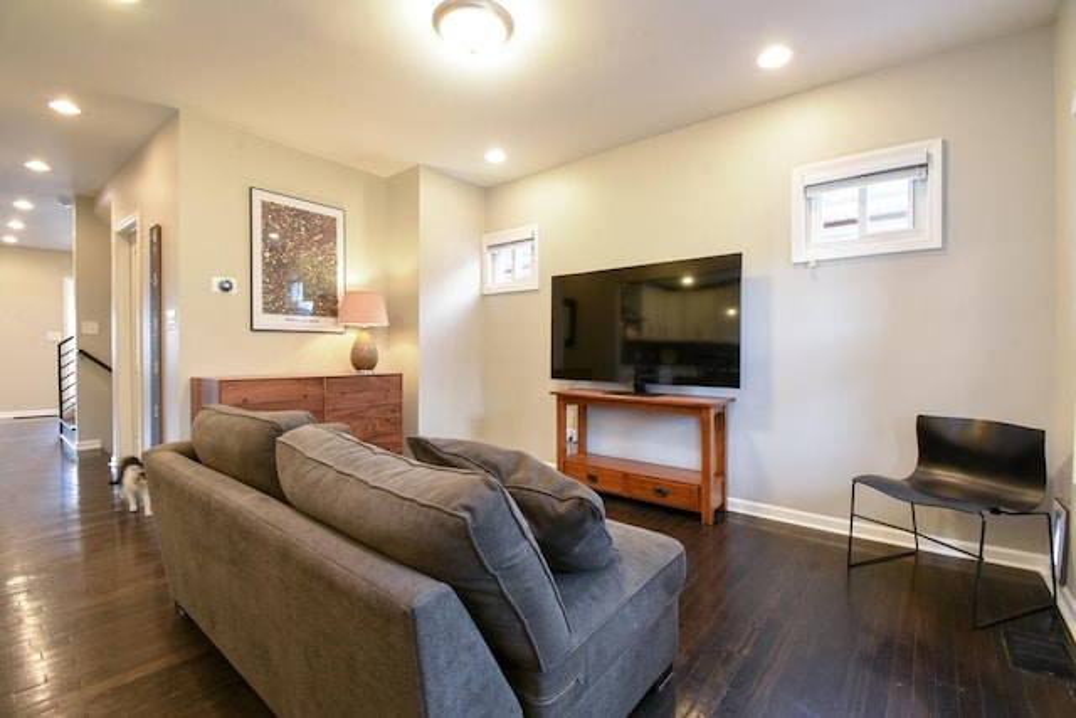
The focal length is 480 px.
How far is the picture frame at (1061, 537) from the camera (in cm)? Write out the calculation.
Opposite edges: (1060, 500), (1060, 586)
Physical span ≈ 36.2 cm
Span in the image = 586 - 500 = 86 px
Distance = focal length * physical span / span in the image = 480 * 36.2 / 86 = 202.0 cm
